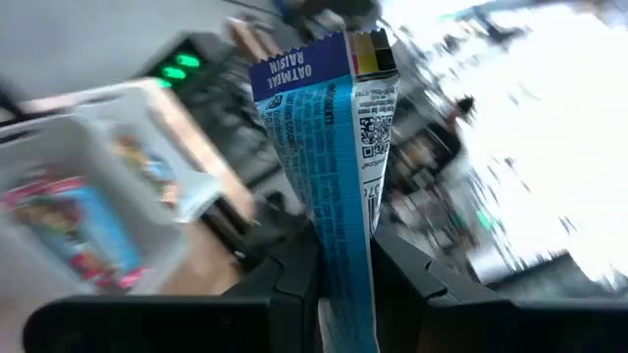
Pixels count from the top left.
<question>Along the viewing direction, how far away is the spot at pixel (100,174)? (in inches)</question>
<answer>It's 14.9 in away.</answer>
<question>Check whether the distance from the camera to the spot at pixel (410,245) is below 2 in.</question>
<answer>No</answer>
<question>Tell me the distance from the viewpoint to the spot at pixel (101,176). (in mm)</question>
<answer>Estimated at 379 mm.</answer>
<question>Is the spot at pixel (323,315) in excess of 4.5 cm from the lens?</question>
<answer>Yes</answer>
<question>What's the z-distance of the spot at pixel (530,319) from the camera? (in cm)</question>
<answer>Estimated at 3.4 cm.</answer>
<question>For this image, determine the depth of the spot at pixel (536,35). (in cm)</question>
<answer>It's roughly 331.1 cm from the lens.</answer>
